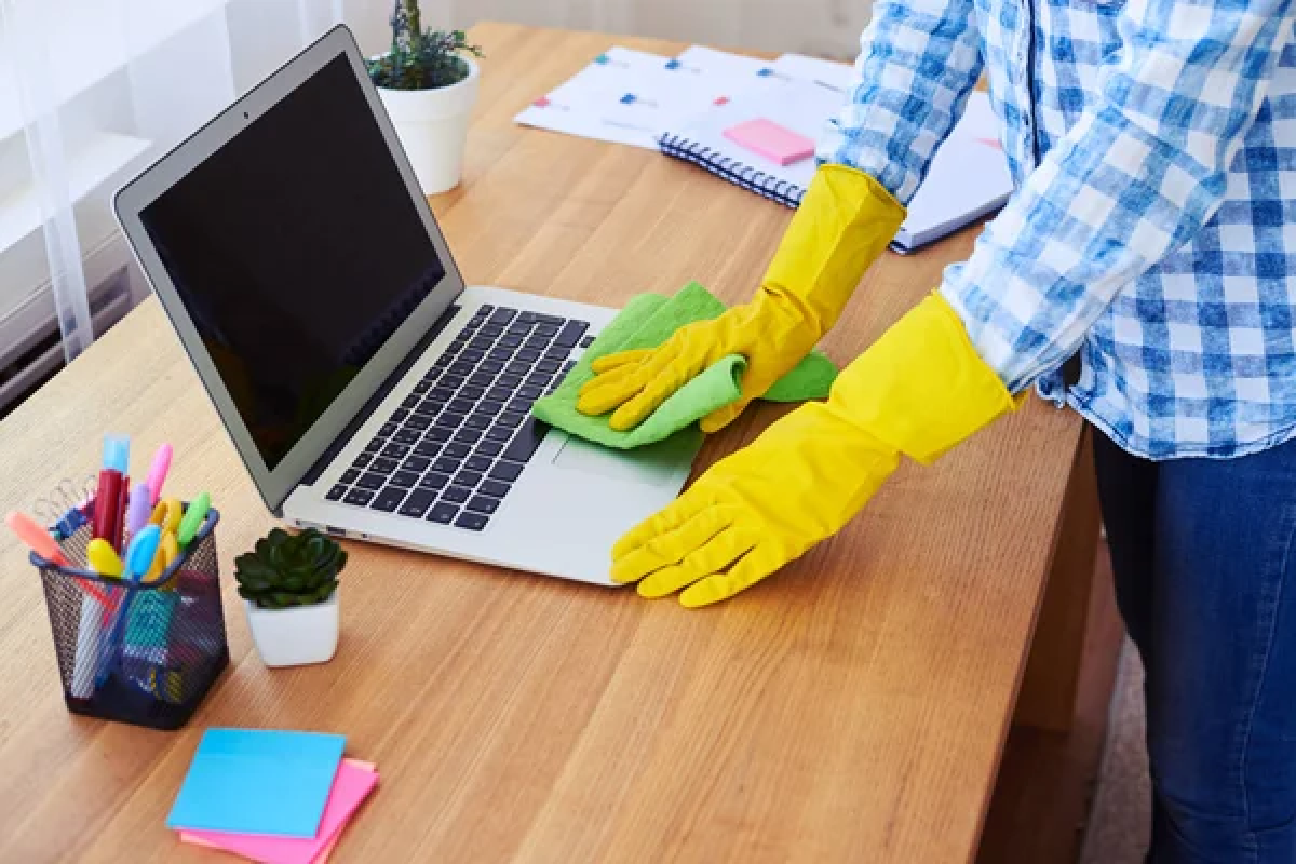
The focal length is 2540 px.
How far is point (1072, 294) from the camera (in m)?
1.365
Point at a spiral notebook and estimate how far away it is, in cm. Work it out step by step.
Pixel: (806, 113)
Edges: (664, 135), (1009, 186)
Apparent size = √((1009 − 664)² + (186 − 135)²) = 349 px
Real size ≈ 25.7 cm
Depth = focal length × real size ÷ apparent size = 2540 × 25.7 ÷ 349 = 187.0 cm
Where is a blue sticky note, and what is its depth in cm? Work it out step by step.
Pixel: (258, 783)
Edges: (176, 800), (340, 761)
Apparent size = √((340 − 176)² + (800 − 761)²) = 169 px
Real size ≈ 8.5 cm
Depth = focal length × real size ÷ apparent size = 2540 × 8.5 ÷ 169 = 127.8 cm
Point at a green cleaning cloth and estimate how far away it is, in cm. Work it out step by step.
Pixel: (690, 396)
Edges: (536, 402), (826, 357)
Apparent size = √((826 − 536)² + (402 − 357)²) = 293 px
Real size ≈ 18.3 cm
Depth = focal length × real size ÷ apparent size = 2540 × 18.3 ÷ 293 = 158.6 cm
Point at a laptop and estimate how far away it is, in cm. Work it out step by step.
Pixel: (374, 338)
Edges: (189, 139), (603, 584)
Apparent size = √((603 − 189)² + (584 − 139)²) = 608 px
Real size ≈ 36.0 cm
Depth = focal length × real size ÷ apparent size = 2540 × 36.0 ÷ 608 = 150.4 cm
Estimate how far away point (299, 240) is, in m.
1.518
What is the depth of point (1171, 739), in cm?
156.8
